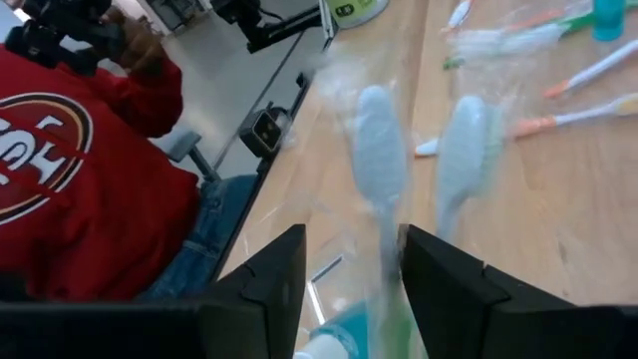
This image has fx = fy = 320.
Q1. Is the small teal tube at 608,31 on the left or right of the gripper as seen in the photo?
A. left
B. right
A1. B.

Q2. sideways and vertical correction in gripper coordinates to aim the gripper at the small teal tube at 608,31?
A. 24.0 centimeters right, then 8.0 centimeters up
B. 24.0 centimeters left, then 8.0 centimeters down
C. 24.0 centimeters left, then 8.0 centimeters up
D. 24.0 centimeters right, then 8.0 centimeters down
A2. A.

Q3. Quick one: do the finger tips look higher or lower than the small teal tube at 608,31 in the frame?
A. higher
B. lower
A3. B.

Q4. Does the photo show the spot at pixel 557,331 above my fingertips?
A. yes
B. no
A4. B.

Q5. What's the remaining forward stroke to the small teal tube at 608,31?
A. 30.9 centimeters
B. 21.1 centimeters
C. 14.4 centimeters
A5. B.

